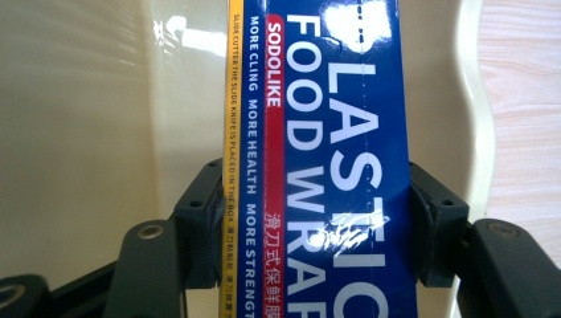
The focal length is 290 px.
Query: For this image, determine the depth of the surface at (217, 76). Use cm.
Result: Depth: 22.1 cm.
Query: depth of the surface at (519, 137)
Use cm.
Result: Around 28.3 cm.
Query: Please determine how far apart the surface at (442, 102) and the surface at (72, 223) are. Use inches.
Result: Close to 6.3 in.
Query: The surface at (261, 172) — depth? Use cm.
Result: Close to 8.1 cm.
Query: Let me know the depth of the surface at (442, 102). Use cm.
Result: The depth is 11.1 cm.
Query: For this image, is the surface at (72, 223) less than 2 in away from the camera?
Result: no
